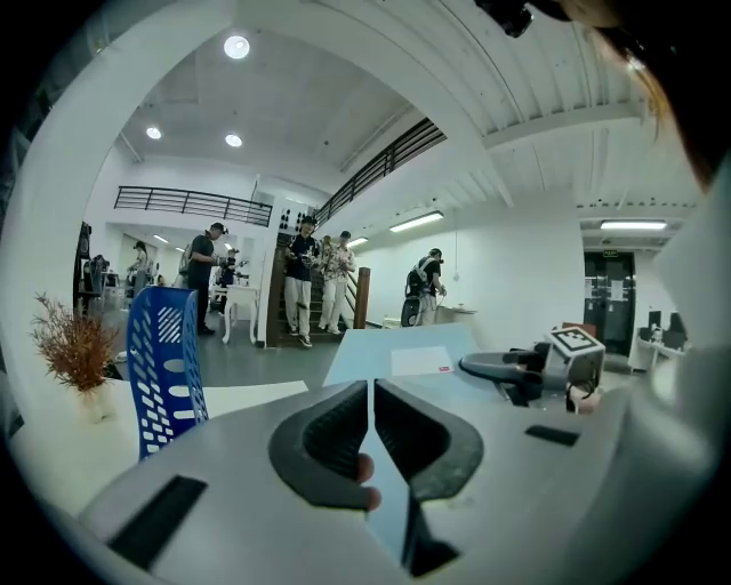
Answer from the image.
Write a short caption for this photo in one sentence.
A gripper's black jaws point into a bright white room where several people stand near a staircase.

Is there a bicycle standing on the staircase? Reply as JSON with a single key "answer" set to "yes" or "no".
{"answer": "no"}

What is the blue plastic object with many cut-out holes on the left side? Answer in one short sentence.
It looks like a blue plastic basket or holder with a perforated pattern.

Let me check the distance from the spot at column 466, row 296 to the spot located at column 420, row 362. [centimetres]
281 cm

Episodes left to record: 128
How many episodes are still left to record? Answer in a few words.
128 episodes

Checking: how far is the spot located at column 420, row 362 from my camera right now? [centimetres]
23 cm

